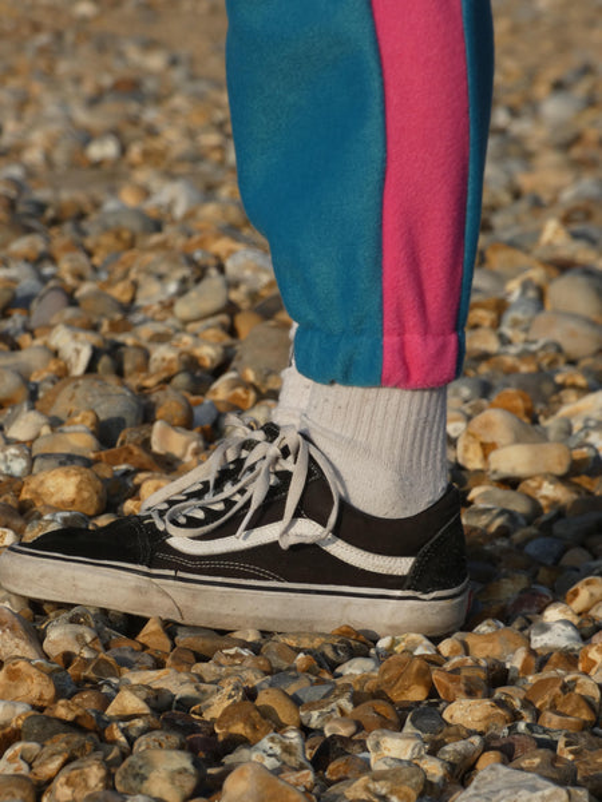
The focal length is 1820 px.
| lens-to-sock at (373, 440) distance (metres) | 1.021 |
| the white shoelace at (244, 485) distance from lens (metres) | 1.040 |
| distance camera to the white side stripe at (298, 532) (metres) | 1.027 |
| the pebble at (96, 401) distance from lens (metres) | 1.333 |
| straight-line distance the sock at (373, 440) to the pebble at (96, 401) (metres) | 0.366 |
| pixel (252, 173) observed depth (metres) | 0.987 |
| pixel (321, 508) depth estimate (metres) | 1.023 |
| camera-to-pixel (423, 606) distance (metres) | 1.026 |
